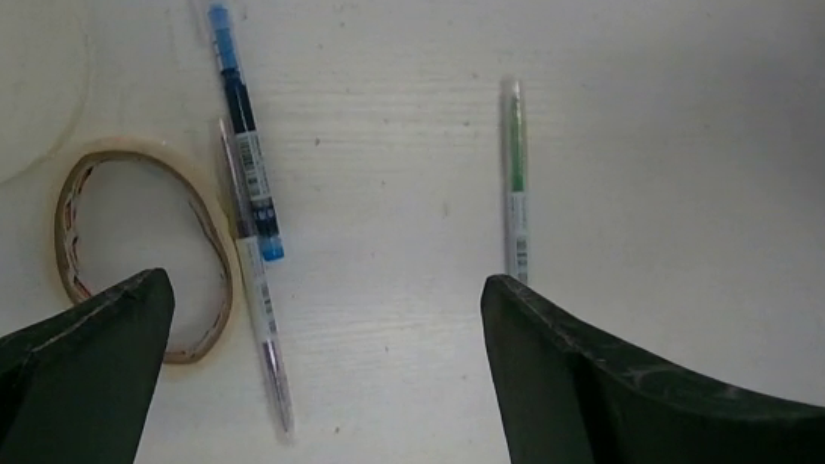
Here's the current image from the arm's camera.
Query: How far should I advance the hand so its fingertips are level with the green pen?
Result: ~142 mm
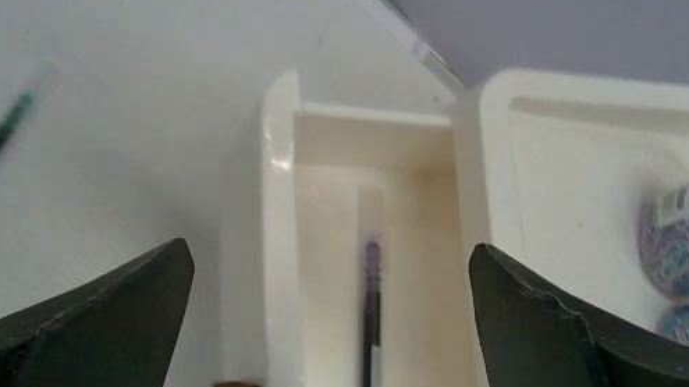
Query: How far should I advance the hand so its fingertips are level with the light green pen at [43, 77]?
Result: ~231 mm
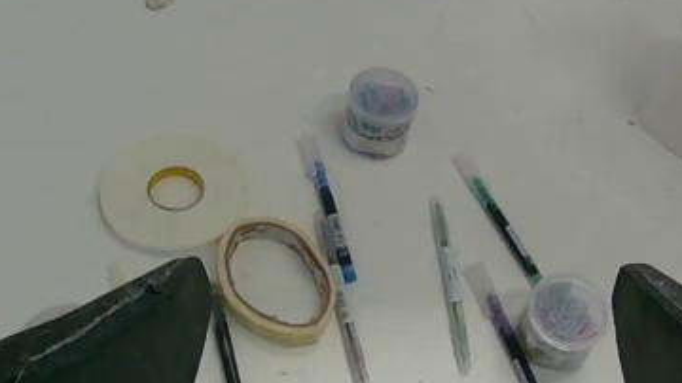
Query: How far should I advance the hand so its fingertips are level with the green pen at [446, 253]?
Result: ~259 mm
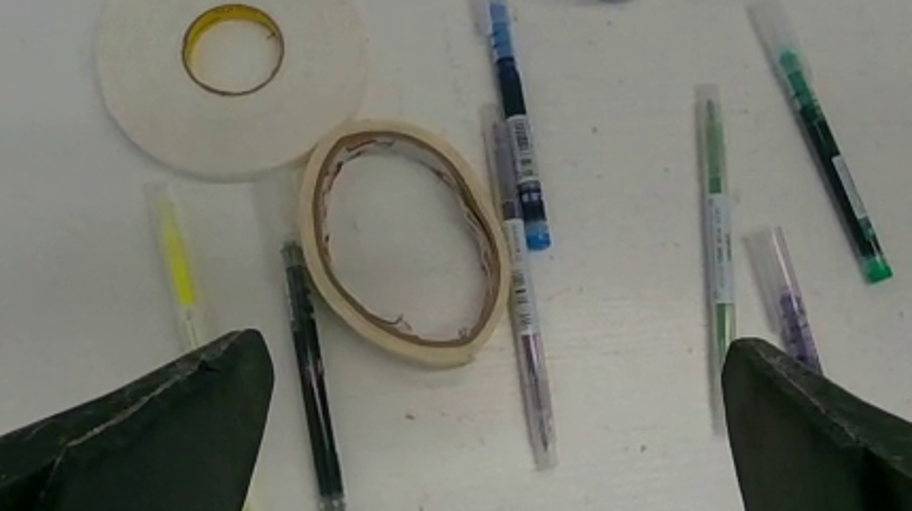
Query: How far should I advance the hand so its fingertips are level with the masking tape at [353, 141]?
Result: ~170 mm
